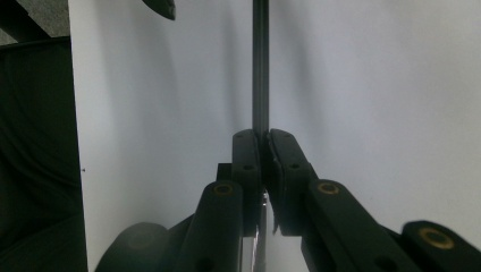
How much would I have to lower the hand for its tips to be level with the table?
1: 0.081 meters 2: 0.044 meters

2

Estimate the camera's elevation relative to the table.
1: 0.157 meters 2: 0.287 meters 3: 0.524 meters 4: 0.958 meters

1

